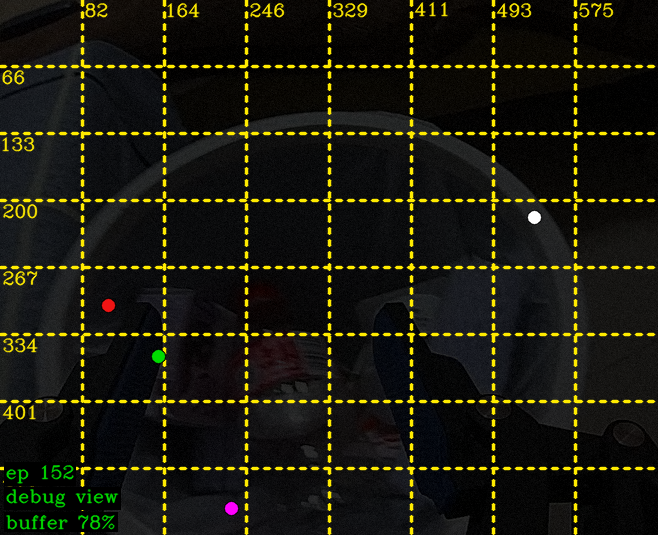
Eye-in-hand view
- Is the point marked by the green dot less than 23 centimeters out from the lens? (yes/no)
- yes
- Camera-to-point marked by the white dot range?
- 20.7 centimeters
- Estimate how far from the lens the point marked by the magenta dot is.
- 21.7 centimeters
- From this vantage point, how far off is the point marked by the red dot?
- 23.1 centimeters
